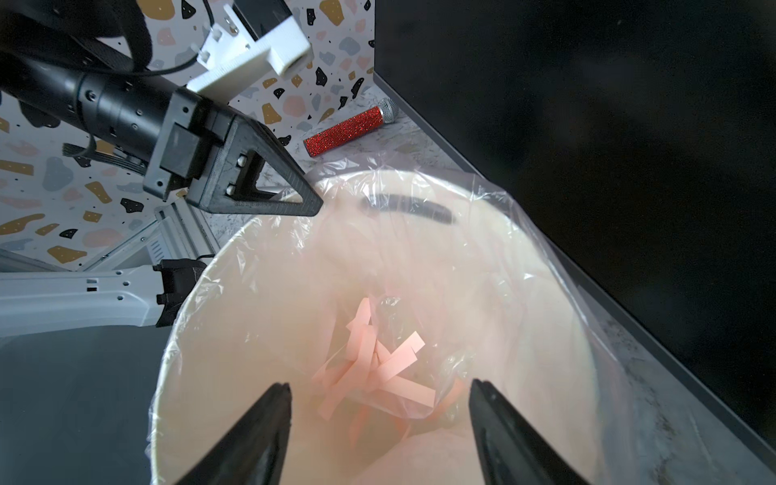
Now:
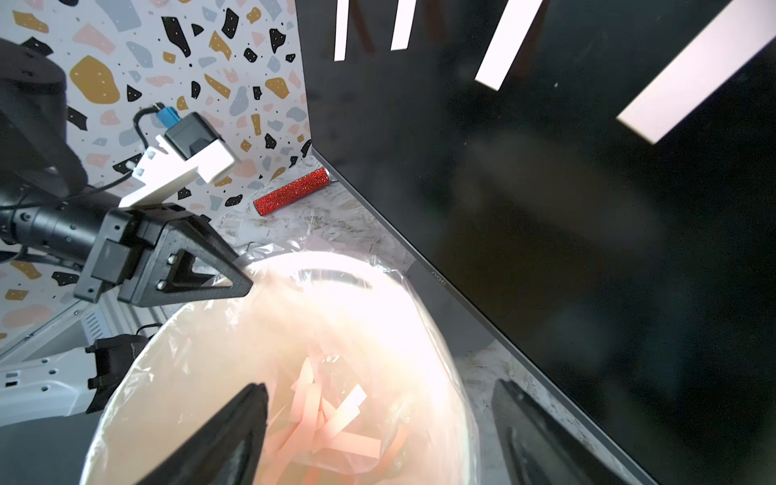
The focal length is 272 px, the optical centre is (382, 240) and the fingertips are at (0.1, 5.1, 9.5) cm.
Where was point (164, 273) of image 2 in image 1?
[233, 176]
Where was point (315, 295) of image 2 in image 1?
[386, 226]
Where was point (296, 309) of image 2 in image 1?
[360, 243]
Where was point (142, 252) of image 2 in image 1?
[211, 148]
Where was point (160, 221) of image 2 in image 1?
[229, 113]
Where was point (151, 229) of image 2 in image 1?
[220, 120]
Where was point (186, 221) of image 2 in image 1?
[253, 121]
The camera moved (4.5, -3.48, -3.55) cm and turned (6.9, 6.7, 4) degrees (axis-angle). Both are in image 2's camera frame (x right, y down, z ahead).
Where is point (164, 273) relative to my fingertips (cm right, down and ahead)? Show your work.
In image 1: (233, 176)
Lens distortion: small, but non-square pixels can throw off triangulation
Depth: about 21.3 cm
Right of the camera: about -17.1 cm
Down from the camera: about 2.4 cm
Offset = (right, down, depth) - fingertips = (-17.1, 2.4, 21.3) - (0.1, 5.1, 9.5) = (-17.2, -2.7, 11.8) cm
If I closed now, would that point be between the fingertips? no
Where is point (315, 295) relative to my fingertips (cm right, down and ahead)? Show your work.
In image 1: (386, 226)
Lens distortion: small
Without the rotation = (386, 226) rotated by (-6.9, -6.7, -4) degrees = (354, 260)
Disparity in x = 354 - 315 = 39 px
Pixels from centre = 354 - 382 = -28 px
Depth = (focal length * move right - pixels from centre * move ahead) / disparity = (272 * 4.5 - (-28) * (-3.55)) / 39 = (1224 - 99.4) / 39 = 1124.6 / 39 = 28.8 cm
Right of the camera: about -7.1 cm
Down from the camera: about 5.4 cm
Offset = (right, down, depth) - fingertips = (-7.1, 5.4, 28.8) - (0.1, 5.1, 9.5) = (-7.2, 0.3, 19.3) cm
If I closed now, would that point be between the fingertips? no
